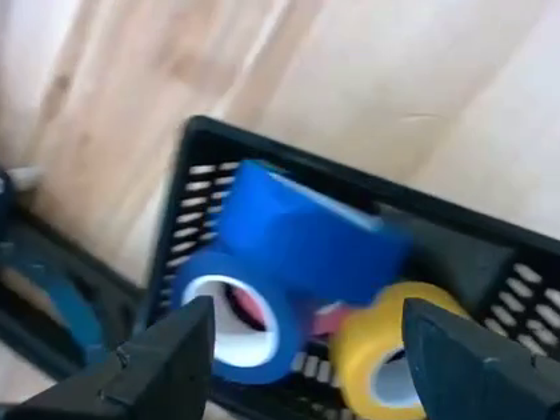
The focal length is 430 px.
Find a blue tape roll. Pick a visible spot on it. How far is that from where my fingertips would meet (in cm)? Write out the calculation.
Where the fingertips would meet: at (307, 319), depth ≈ 11.0 cm
Blue tape roll: at (327, 247), depth ≈ 13.5 cm
Forward = object depth − fingertip depth = 13.5 − 11.0 = 2.5 cm
Right of the fingertips ≈ 0.9 cm
Down from the fingertips ≈ -1.8 cm
Distance = √(forward² + right² + down²) = √(2.5² + 0.9² + (-1.8)²) = 3.2 cm
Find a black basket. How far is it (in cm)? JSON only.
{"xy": [535, 287], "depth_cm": 17.1}
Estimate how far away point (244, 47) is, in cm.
19.3
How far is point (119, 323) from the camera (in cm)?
21.2
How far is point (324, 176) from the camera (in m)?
0.148
